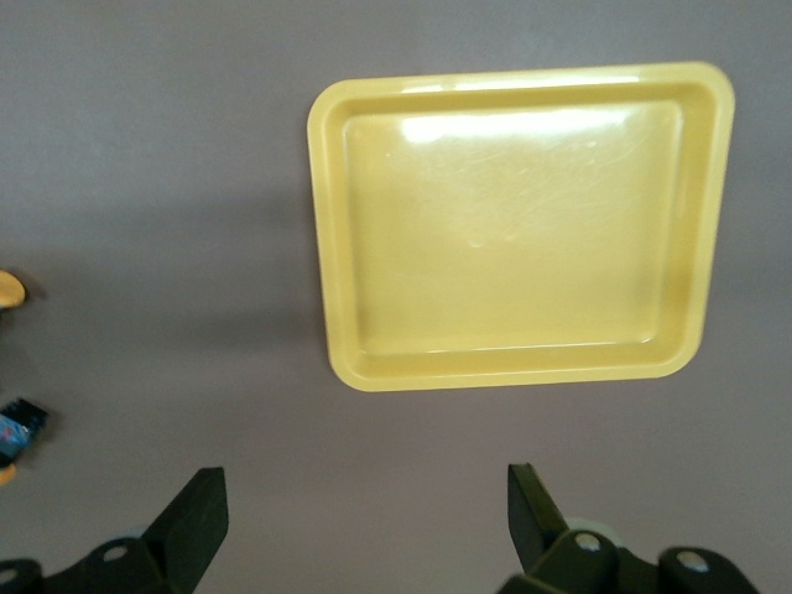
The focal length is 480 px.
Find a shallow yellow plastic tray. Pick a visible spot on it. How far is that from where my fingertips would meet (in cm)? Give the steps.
Where the fingertips would meet: pixel (367, 473), depth ≈ 16.4 cm
Shallow yellow plastic tray: pixel (517, 222), depth ≈ 41.9 cm
Forward = object depth - fingertip depth = 41.9 - 16.4 = 25.5 cm
Right of the fingertips ≈ 11.5 cm
Down from the fingertips ≈ -12.7 cm
Straight-line distance = √(forward² + right² + down²) = √(25.5² + 11.5² + (-12.7)²) = 30.7 cm
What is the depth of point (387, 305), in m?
0.442
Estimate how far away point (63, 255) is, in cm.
42.7
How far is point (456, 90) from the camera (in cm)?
36.3
